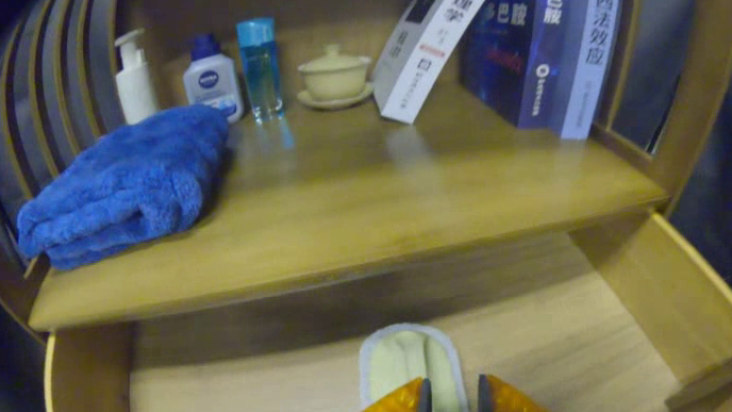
distance from camera to the point at 416,0? The camera is 34.5 centimetres from the point at 416,0.
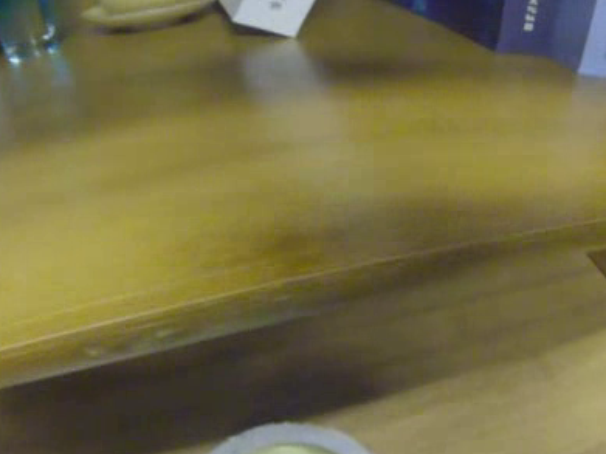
distance from camera to the wooden countertop at 268,189? The camera is 13.1 centimetres from the wooden countertop at 268,189.
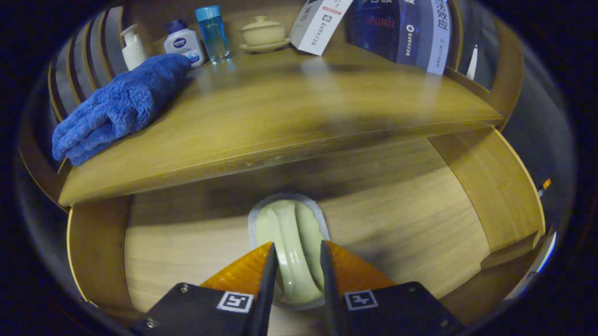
distance from camera to the tabletop at 285,114? The camera is 11.3 centimetres from the tabletop at 285,114.
